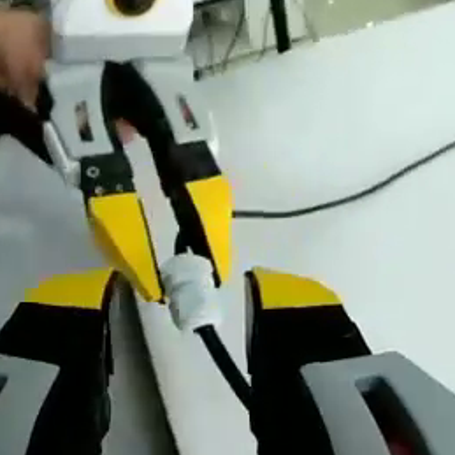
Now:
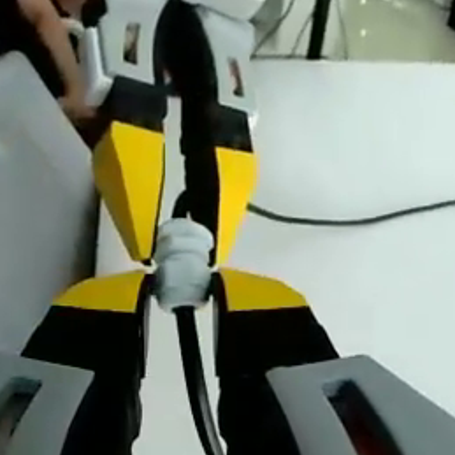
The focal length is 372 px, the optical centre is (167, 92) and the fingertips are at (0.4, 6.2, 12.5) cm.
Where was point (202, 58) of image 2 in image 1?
[151, 108]
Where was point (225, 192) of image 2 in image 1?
[207, 220]
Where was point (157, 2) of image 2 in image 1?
[94, 74]
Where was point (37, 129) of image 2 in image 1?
[46, 198]
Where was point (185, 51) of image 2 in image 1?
[135, 105]
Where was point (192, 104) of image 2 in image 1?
[159, 149]
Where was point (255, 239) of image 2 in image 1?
[275, 240]
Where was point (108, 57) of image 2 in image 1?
[67, 144]
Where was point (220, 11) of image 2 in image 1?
[153, 56]
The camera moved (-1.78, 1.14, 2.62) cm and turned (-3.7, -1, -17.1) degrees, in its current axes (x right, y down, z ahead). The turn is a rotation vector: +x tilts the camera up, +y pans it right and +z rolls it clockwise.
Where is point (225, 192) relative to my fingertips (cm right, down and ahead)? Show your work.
In image 1: (207, 220)
Lens distortion: small
With the camera's turn undone = (207, 220) rotated by (3.7, 1, 17.1) degrees = (177, 201)
Disparity in x = 177 - 225 = -48 px
Pixels from centre = 177 - 167 = 10 px
Depth = (focal length · move right - pixels from centre · move ahead) / disparity = (372 · (-1.78) - 10 · 2.62) / (-48) = (-662.16 - 26.2) / (-48) = -688.36 / (-48) = 14.3 cm
Right of the camera ≈ 2.3 cm
Down from the camera ≈ 4.0 cm
Offset = (right, down, depth) - fingertips = (2.3, 4.0, 14.3) - (0.4, 6.2, 12.5) = (1.9, -2.2, 1.8) cm
If I closed now, would that point be between the fingertips? no
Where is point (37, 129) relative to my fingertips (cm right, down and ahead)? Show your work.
In image 1: (46, 198)
Lens distortion: too large to triangulate
Depth by eye ≈ 34.2 cm
Right of the camera ≈ -12.5 cm
Down from the camera ≈ 3.5 cm
Offset = (right, down, depth) - fingertips = (-12.5, 3.5, 34.2) - (0.4, 6.2, 12.5) = (-12.9, -2.7, 21.7) cm
If I closed now, would that point be between the fingertips? no
